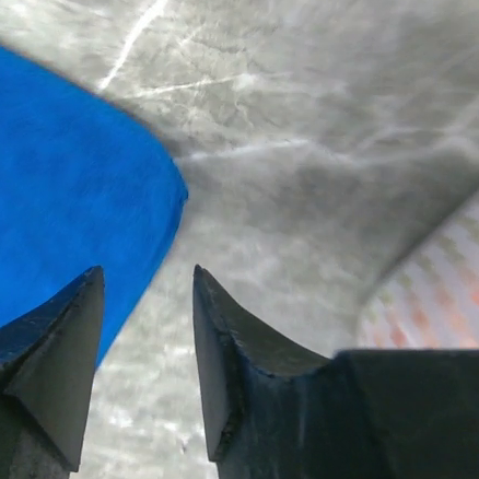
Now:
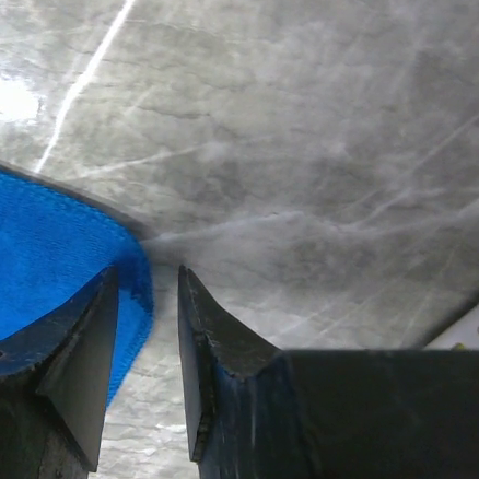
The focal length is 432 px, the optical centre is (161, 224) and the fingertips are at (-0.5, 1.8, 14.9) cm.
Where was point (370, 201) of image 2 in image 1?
[363, 135]
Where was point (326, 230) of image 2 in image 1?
[326, 158]
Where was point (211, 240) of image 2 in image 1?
[234, 161]
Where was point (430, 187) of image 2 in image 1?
[409, 126]
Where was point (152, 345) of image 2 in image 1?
[171, 262]
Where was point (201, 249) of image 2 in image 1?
[225, 169]
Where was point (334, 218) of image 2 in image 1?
[333, 147]
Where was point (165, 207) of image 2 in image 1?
[200, 128]
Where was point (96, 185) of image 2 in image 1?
[148, 104]
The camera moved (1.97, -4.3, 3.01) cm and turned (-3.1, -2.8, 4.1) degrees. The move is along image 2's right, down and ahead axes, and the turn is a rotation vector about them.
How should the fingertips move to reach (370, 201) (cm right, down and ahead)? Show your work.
Match in image 1: (363, 135)
Lens distortion: small
Corrected for the turn = (363, 135) rotated by (3.1, 2.8, -4.1) degrees = (384, 92)
Shift in y = 92 − 201 = -109 px
Pixels from centre = 92 − 224 = -132 px
Depth = (focal length × move down − pixels from centre × move ahead) ÷ shift = (432 × (-4.3) − (-132) × 3.01) ÷ (-109) = (-1857.6 − (-397.32)) ÷ (-109) = -1460.28 ÷ (-109) = 13.4 cm
Right of the camera = (x − centre x) × depth ÷ focal length = (370 − 161) × 13.4 ÷ 432 = 6.5 cm
Down from the camera = (y − centre y) × depth ÷ focal length = (201 − 224) × 13.4 ÷ 432 = -0.7 cm
Offset = (right, down, depth) − fingertips = (6.5, -0.7, 13.4) − (-0.5, 1.8, 14.9) = (7.0, -2.5, -1.5) cm
Between the fingers? no
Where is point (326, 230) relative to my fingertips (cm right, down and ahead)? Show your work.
Match in image 1: (326, 158)
Lens distortion: small
Corrected for the turn = (326, 158) rotated by (3.1, 2.8, -4.1) degrees = (346, 119)
Shift in y = 119 − 230 = -111 px
Pixels from centre = 119 − 224 = -105 px
Depth = (focal length × move down − pixels from centre × move ahead) ÷ shift = (432 × (-4.3) − (-105) × 3.01) ÷ (-111) = (-1857.6 − (-316.05)) ÷ (-111) = -1541.55 ÷ (-111) = 13.9 cm
Right of the camera = (x − centre x) × depth ÷ focal length = (326 − 161) × 13.9 ÷ 432 = 5.3 cm
Down from the camera = (y − centre y) × depth ÷ focal length = (230 − 224) × 13.9 ÷ 432 = 0.2 cm
Offset = (right, down, depth) − fingertips = (5.3, 0.2, 13.9) − (-0.5, 1.8, 14.9) = (5.8, -1.6, -1.0) cm
Between the fingers? no
